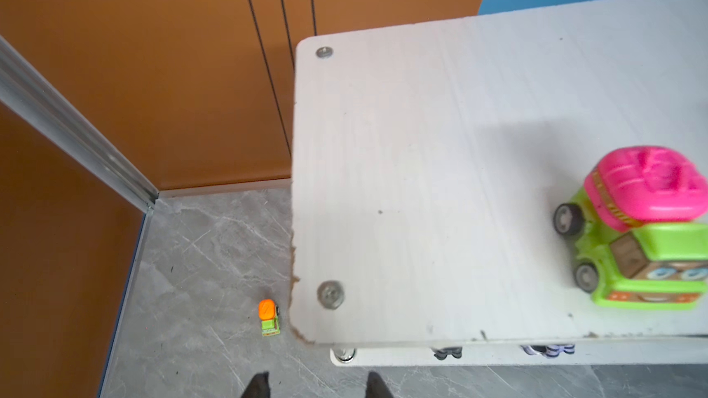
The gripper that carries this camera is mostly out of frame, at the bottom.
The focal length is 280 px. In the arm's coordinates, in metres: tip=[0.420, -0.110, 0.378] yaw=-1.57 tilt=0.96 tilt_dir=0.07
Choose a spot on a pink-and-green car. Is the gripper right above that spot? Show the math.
Pink-and-green car: at (643, 178)
Spot straight below the gripper: (337, 390)
Gap right in the image ~ 0.114 m
Gap up in the image ~ 0.059 m
Image right, in the arm's axes = (cos(yaw), sin(yaw)) = (cos(-1.57), sin(-1.57)) = (0.001, -1.000)
Image up, in the arm's axes = (-sin(yaw), cos(yaw)) = (1.000, 0.001)
Move = gap right * image right + gap up * image up = 0.114 * (0.001, -1.000) + 0.059 * (1.000, 0.001) = (0.059, -0.114) m
Goal = tip + move = (0.420, -0.110) + (0.059, -0.114) = (0.479, -0.224) m
Length of the move = sqrt(0.059**2 + (-0.114)**2) = 0.128 m
Lined up (within 0.02 m)? 0.128 >= 0.02, so no
